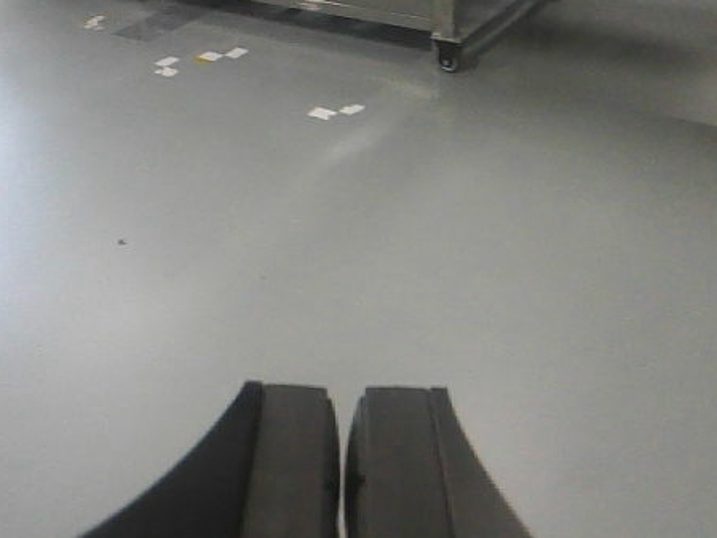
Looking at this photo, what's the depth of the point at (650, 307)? 141.6 centimetres
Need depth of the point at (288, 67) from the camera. 234.4 centimetres
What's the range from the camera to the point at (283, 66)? 234.5 centimetres
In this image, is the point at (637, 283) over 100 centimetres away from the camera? yes
